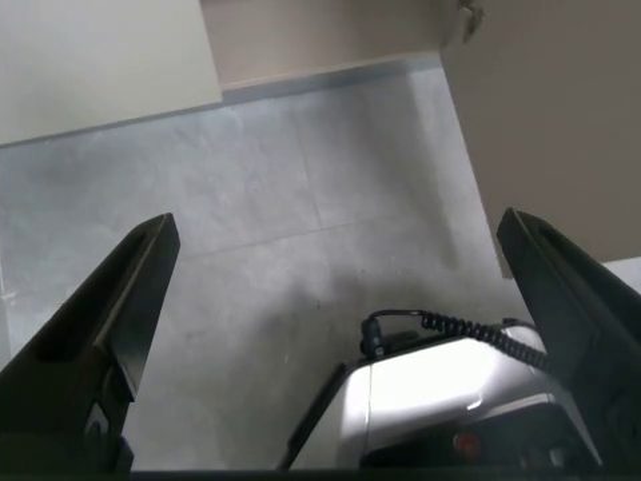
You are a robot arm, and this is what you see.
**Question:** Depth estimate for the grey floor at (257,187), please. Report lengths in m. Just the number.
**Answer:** 0.800

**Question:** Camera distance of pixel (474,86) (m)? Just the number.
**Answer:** 0.699

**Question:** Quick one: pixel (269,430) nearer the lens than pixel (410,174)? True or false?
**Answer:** true

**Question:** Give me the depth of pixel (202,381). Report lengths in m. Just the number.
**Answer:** 0.728

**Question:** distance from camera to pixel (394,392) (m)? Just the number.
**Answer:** 0.512

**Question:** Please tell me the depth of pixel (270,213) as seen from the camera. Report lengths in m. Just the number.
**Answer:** 0.794

